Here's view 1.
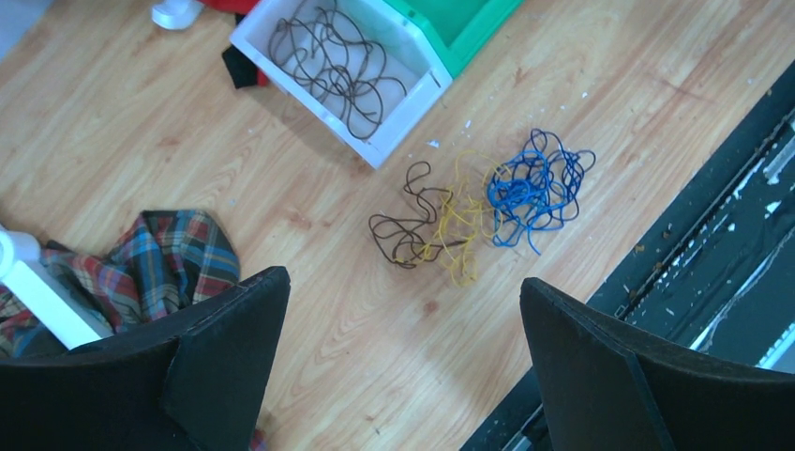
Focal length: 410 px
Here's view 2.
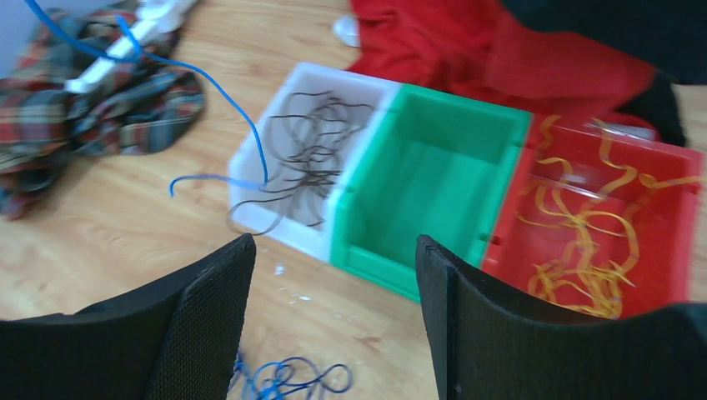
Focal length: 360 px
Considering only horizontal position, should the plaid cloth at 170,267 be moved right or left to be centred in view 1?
Right

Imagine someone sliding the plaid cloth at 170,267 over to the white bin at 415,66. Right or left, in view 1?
Right

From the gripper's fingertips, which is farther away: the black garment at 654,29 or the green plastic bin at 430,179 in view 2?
The green plastic bin

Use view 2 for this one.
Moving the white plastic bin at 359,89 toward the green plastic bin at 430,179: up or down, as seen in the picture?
Down

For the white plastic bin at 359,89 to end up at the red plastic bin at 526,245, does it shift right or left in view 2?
Right

